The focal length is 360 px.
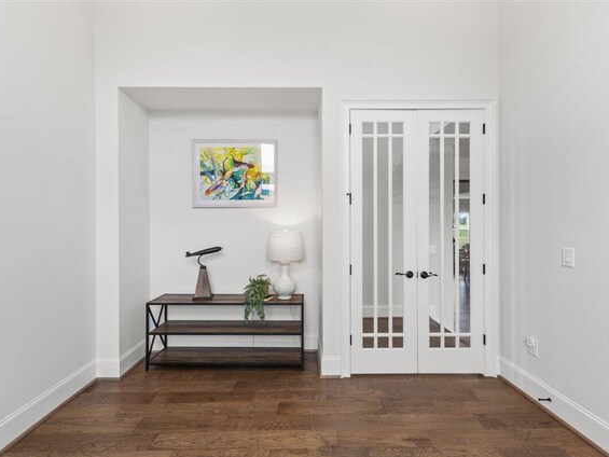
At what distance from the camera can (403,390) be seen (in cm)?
278

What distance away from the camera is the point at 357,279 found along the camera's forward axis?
10.1ft

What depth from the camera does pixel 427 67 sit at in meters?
3.03

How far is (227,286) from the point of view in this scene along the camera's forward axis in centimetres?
364

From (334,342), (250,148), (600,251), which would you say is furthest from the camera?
(250,148)

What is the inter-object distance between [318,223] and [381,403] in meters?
1.59

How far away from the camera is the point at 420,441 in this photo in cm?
214

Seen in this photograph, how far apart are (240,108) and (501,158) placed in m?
2.37

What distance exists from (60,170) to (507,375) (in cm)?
374

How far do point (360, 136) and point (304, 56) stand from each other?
0.81 meters

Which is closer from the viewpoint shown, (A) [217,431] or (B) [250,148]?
(A) [217,431]

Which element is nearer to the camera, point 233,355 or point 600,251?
point 600,251

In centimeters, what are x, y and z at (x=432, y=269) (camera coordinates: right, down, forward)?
(108, 35, 308)

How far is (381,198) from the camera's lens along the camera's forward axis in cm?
308

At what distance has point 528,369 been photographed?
270 cm

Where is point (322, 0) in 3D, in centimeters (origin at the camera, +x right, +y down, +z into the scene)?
(15, -189, 302)

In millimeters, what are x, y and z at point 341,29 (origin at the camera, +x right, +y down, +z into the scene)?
(303, -1654, 3024)

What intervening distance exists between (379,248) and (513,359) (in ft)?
4.40

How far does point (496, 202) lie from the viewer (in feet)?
9.99

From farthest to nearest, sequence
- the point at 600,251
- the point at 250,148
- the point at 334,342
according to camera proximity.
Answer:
the point at 250,148
the point at 334,342
the point at 600,251

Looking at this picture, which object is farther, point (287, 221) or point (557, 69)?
point (287, 221)

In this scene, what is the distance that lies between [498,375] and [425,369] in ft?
1.96

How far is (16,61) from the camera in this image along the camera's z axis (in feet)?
7.09
